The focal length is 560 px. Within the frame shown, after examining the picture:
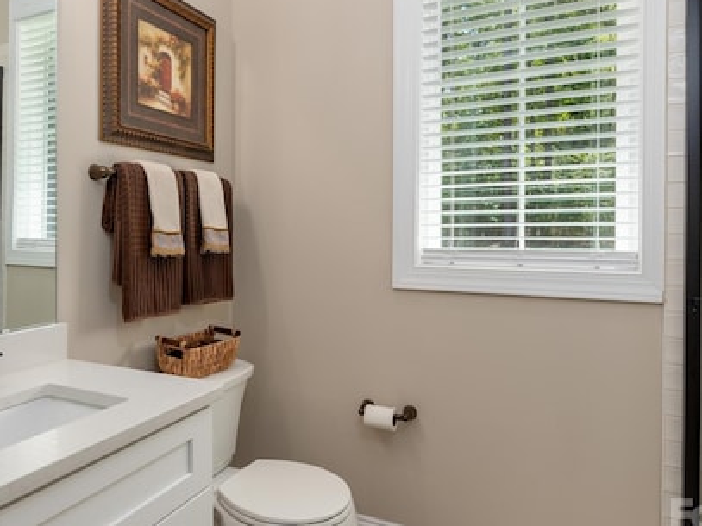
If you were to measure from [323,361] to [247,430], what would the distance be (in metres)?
0.45

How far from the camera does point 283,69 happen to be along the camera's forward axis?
2.04 m

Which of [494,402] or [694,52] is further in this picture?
[494,402]

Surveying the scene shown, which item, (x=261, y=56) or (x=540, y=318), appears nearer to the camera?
(x=540, y=318)

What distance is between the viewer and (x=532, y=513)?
1804mm

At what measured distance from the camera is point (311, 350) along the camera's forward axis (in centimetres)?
207

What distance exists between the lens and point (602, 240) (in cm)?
171

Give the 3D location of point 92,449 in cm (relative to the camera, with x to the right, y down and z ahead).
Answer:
(-40, 29, 84)

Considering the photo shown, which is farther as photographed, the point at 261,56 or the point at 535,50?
the point at 261,56

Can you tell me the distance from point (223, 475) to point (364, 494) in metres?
0.54

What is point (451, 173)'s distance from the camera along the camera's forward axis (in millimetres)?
1877

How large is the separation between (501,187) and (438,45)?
1.70 ft

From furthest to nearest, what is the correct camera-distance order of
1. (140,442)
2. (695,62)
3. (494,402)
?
(494,402)
(695,62)
(140,442)

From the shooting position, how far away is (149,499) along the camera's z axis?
3.26ft

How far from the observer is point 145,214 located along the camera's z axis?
62.0 inches

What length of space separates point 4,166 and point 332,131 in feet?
3.53

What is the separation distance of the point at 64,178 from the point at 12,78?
28 cm

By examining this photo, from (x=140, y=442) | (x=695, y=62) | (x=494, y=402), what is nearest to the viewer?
(x=140, y=442)

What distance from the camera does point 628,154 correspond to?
168 cm

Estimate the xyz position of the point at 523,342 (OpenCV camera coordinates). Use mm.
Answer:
(520, 239, 1783)

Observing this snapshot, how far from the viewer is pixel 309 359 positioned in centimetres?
207

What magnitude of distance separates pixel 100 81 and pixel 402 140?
0.96m

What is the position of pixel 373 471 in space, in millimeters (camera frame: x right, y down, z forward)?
(69, 717, 1987)
